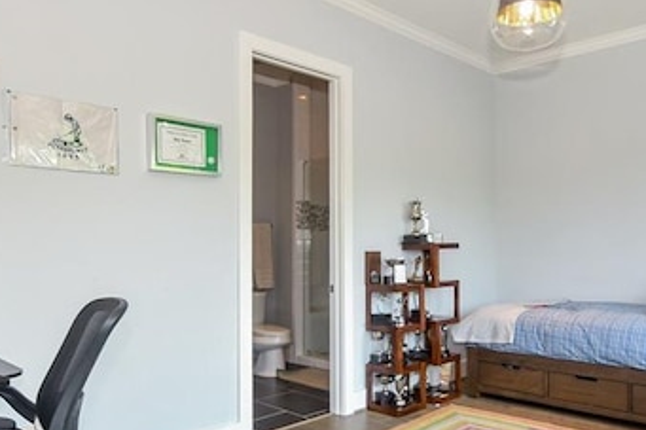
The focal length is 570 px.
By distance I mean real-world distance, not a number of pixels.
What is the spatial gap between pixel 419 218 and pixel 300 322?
5.87 feet

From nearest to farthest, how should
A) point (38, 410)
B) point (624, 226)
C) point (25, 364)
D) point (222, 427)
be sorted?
1. point (38, 410)
2. point (25, 364)
3. point (222, 427)
4. point (624, 226)

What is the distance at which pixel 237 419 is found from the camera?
3.14 m

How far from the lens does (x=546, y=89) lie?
15.8ft

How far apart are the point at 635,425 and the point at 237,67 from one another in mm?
3217

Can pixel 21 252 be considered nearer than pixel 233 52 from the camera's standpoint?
Yes

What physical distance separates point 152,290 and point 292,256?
8.72 ft

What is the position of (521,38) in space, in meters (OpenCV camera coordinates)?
(0.86, -0.75, 2.40)

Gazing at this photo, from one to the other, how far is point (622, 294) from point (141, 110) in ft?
12.2

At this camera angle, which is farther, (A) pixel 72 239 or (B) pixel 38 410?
(A) pixel 72 239

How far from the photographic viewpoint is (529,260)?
4.84 meters

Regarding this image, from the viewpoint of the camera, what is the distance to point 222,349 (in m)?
3.11

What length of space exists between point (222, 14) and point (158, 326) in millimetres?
1692

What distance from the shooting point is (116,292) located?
107 inches

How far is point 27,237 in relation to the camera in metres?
2.50

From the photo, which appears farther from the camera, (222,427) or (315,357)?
(315,357)

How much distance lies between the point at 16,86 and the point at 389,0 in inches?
93.1

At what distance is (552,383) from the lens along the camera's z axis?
11.9ft

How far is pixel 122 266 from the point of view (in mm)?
2758

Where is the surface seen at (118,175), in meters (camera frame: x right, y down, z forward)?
(-0.94, -0.18, 2.78)

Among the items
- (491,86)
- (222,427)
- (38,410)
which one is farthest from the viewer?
(491,86)

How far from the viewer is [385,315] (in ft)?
13.1

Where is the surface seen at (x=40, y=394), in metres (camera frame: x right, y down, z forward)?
(-0.84, 0.55, 1.77)
